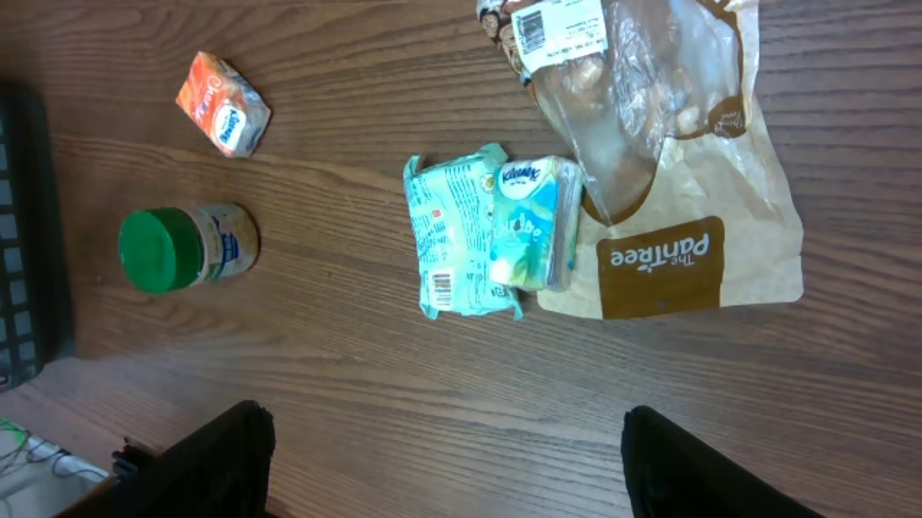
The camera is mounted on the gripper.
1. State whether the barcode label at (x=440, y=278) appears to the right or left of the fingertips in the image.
left
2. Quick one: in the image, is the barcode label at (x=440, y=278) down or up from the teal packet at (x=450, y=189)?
down
